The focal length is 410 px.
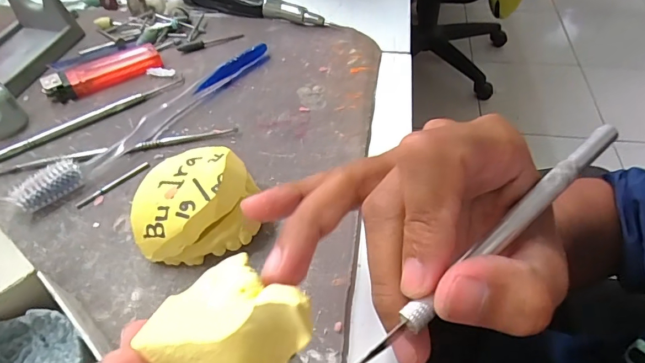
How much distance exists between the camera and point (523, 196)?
0.15 meters

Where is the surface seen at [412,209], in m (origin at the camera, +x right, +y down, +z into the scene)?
(0.027, 0.009, 0.125)

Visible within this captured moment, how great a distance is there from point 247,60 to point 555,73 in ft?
5.01

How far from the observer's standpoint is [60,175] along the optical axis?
0.23 meters

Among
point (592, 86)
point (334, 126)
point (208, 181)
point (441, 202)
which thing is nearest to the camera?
point (441, 202)

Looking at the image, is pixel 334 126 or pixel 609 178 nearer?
pixel 334 126

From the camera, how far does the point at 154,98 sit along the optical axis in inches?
11.53

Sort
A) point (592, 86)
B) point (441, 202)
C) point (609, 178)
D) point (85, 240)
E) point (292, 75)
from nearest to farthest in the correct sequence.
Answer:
1. point (441, 202)
2. point (85, 240)
3. point (292, 75)
4. point (609, 178)
5. point (592, 86)

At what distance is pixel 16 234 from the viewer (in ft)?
0.73

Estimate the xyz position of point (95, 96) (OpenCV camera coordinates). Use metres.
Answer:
(-0.159, -0.060, 0.293)

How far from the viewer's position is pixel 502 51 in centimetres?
161.0

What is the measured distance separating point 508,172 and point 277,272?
0.279ft

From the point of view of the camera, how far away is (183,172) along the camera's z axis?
0.20 m

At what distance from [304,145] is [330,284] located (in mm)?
93

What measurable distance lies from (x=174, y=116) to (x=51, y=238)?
0.10 meters

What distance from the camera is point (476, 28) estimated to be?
1557 mm

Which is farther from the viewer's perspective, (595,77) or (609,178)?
(595,77)

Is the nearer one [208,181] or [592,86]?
[208,181]

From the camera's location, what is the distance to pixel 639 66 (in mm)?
1484

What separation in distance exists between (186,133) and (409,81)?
0.598ft

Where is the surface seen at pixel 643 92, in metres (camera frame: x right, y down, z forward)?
(1.128, -0.313, 1.426)

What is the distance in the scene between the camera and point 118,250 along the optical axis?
216 millimetres

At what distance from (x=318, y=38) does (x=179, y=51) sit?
0.357 feet
